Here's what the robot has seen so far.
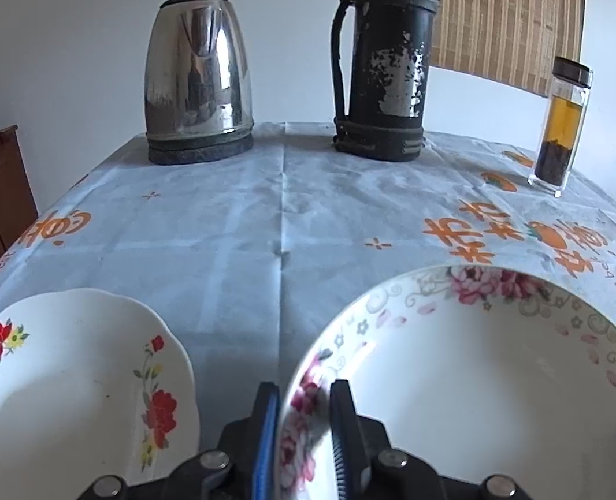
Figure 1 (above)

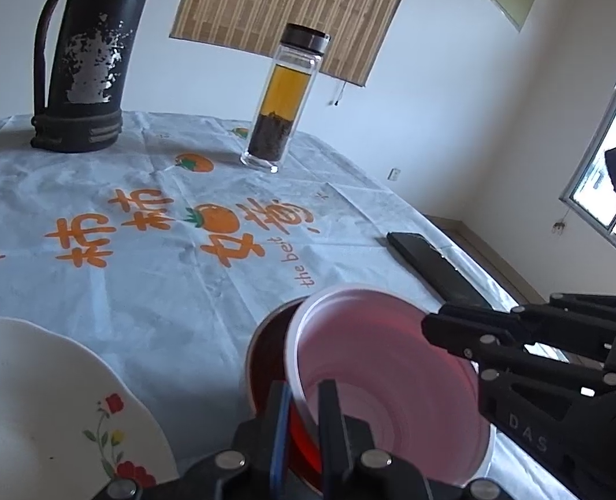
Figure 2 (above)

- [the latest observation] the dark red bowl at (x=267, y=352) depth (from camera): 147 mm.
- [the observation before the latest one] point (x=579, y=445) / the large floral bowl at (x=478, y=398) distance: 61 mm.
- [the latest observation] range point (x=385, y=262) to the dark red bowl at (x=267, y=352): 264 mm.
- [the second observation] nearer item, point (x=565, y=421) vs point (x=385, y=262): Point (x=565, y=421).
